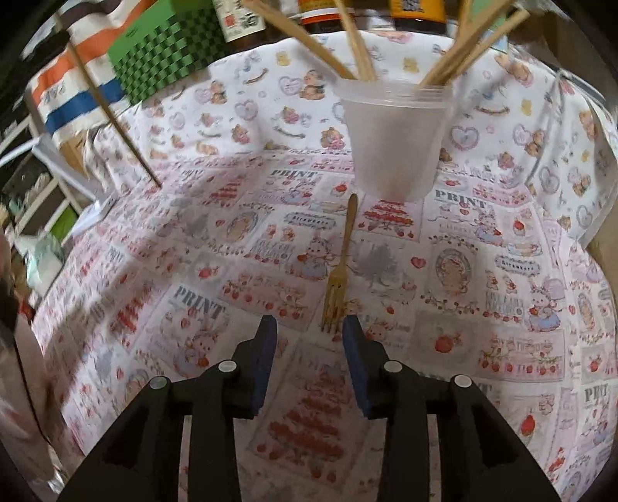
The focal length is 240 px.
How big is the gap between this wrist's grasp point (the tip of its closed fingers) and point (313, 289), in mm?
29

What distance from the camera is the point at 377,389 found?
69 mm

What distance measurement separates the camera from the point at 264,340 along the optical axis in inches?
3.67

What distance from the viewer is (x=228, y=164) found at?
0.969 feet

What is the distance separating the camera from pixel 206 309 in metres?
0.15

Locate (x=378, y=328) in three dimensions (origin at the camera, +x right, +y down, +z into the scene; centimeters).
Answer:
(3.9, 3.9, 12.8)

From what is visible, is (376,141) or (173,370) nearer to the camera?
(173,370)

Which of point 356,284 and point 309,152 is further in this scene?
point 309,152

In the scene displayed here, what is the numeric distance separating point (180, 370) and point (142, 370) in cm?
3.9

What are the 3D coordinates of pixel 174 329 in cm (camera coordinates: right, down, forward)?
(-9.9, 5.0, 14.8)

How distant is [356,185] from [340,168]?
0.127 feet

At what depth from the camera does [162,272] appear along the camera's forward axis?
18.6cm

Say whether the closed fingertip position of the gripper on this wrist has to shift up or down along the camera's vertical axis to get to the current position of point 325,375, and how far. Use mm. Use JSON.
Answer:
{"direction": "down", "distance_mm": 25}

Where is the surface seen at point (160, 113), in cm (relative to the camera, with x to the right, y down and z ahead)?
(-24.5, -24.2, 27.6)

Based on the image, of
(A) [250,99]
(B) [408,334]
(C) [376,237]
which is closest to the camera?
(B) [408,334]

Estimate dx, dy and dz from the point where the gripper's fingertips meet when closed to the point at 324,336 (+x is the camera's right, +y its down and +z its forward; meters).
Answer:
(0.008, 0.007, 0.002)

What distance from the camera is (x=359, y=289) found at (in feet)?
0.48

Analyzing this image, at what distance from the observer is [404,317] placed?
129 mm

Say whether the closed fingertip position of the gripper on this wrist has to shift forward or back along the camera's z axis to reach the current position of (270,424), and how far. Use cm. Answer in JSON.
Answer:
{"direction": "back", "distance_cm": 2.7}

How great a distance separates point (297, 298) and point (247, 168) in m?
0.20

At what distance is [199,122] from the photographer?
283 mm

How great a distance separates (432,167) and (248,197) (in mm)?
178

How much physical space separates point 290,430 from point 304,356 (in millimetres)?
43

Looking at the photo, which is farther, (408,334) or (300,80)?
(300,80)

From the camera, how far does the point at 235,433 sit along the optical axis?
10.0 centimetres

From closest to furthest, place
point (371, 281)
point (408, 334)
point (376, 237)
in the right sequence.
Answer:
point (408, 334) → point (371, 281) → point (376, 237)

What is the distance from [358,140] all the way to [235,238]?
0.13 m
